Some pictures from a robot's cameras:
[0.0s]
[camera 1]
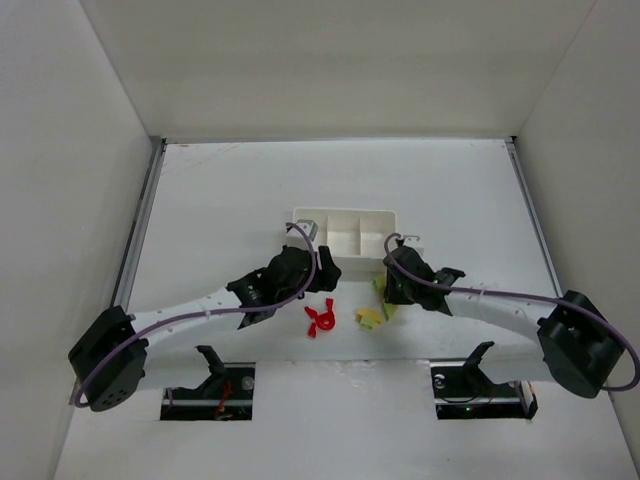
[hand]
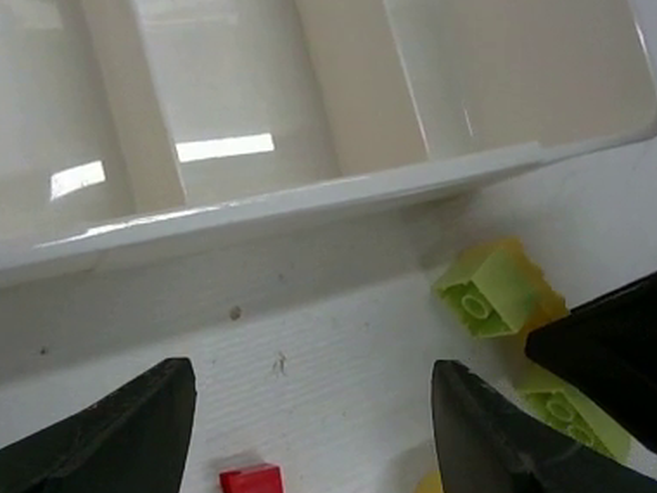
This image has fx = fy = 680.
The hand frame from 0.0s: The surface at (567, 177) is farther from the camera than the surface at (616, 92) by nine centimetres.
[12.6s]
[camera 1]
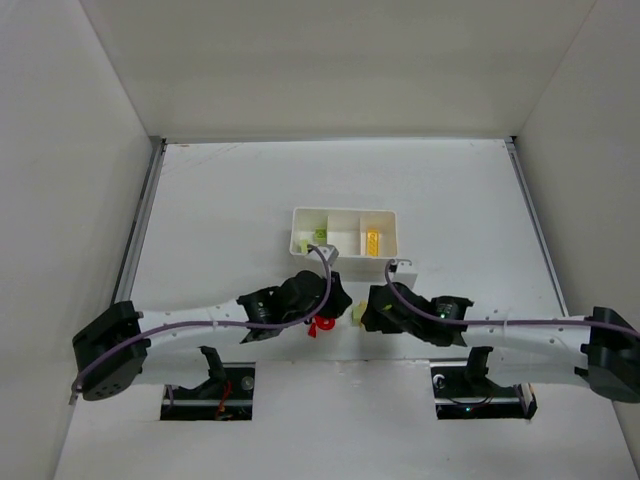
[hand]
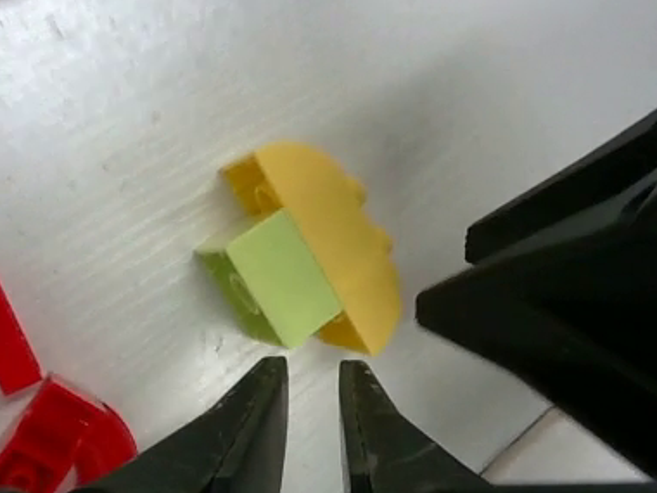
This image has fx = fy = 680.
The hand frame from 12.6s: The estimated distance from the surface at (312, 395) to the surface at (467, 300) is seven centimetres.
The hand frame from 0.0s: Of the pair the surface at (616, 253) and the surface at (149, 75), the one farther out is the surface at (616, 253).
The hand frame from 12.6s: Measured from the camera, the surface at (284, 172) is eighteen centimetres away.
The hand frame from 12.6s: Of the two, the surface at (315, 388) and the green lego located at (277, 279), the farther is the surface at (315, 388).
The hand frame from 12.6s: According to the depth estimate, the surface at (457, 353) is twenty-four centimetres from the camera.
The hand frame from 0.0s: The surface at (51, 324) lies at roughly twenty-four centimetres from the camera.
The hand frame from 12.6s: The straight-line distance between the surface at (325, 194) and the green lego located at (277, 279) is three centimetres.
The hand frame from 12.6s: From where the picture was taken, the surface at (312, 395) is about twenty-one centimetres away.
